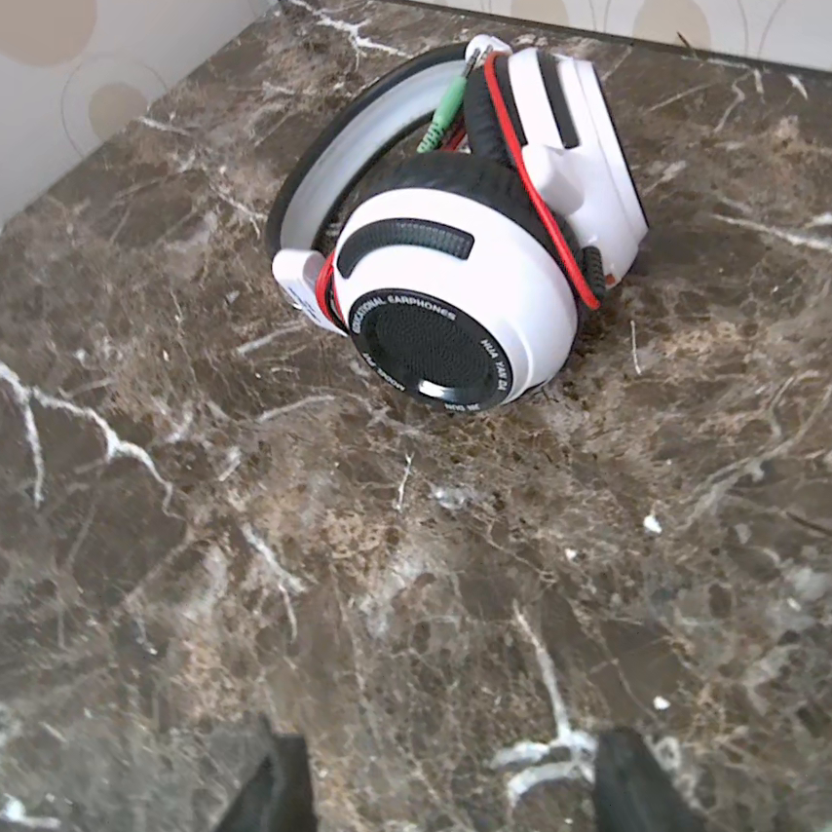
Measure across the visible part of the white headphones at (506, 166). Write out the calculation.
Actual size ~ 13.5 cm
Edges: (359, 352), (589, 64)
Size in pixels = sqrt((589 - 359)**2 + (352 - 64)**2) = 369 px
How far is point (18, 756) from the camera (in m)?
0.267
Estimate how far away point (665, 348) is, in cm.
27.8
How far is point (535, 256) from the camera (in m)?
0.221
